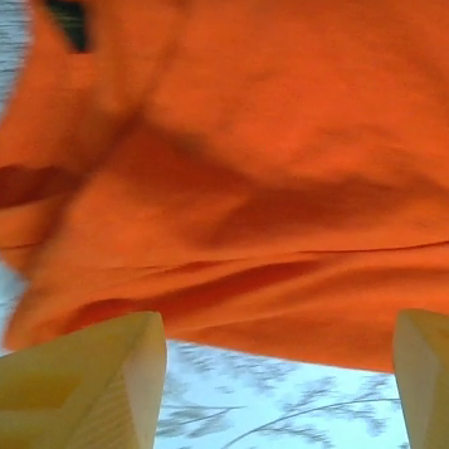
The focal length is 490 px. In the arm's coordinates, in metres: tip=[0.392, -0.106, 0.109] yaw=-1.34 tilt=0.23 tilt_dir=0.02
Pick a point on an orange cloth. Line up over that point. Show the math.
Orange cloth: pixel (359, 89)
Spot straight below the gripper: (265, 196)
Error right in the picture ~ 0.033 m
Error up in the picture ~ 0.037 m
Picture right, in the arm's axes = (cos(yaw), sin(yaw)) = (cos(-1.34), sin(-1.34)) = (0.229, -0.973)
Picture up, in the arm's axes = (-sin(yaw), cos(yaw)) = (0.973, 0.229)
Move = error right * picture right + error up * picture up = 0.033 * (0.229, -0.973) + 0.037 * (0.973, 0.229) = (0.044, -0.024) m
New position = tip + move = (0.392, -0.106) + (0.044, -0.024) = (0.436, -0.130) m
Distance to move = sqrt(0.044**2 + (-0.024)**2) = 0.050 m
Lined up before moving (within 0.02 m)? 0.050 >= 0.02, so no
